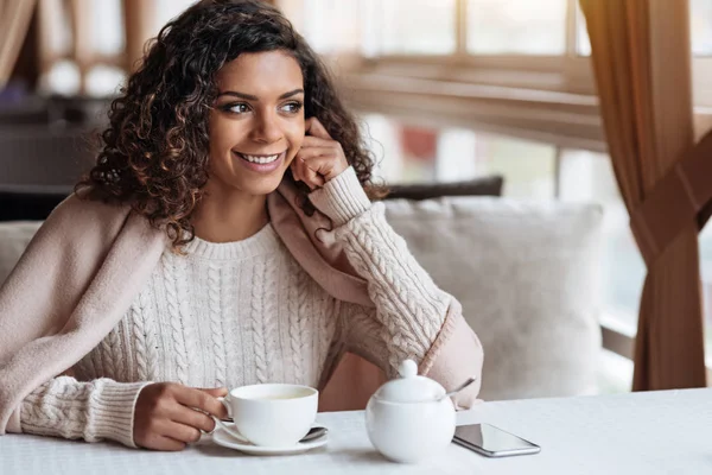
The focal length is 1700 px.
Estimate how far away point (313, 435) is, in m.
2.12
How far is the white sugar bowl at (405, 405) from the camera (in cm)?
196.7
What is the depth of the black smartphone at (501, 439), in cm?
208.6
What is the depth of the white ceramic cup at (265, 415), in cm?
201.6
